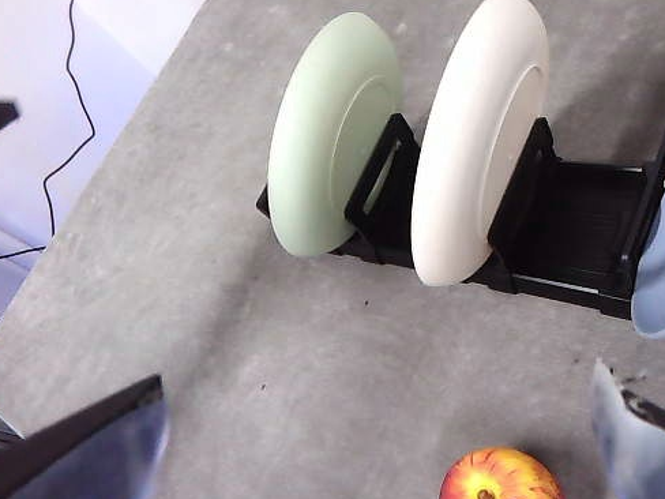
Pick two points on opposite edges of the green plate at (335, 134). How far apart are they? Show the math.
Physical size ~ 18.8 cm
Edge pixels: (287, 251), (370, 18)
Apparent size = sqrt((370 - 287)**2 + (251 - 18)**2) = 247 px
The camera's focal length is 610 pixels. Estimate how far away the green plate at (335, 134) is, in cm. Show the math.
Distance from the camera = focal length * physical size / apparent size = 610 * 18.8 / 247 = 46.4 cm
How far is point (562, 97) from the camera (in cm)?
54.8
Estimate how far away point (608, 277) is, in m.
0.434
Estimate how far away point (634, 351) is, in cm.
41.7
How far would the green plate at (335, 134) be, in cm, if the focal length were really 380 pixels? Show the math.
Distance from the camera = focal length * physical size / apparent size = 380 * 18.8 / 247 = 28.9 cm
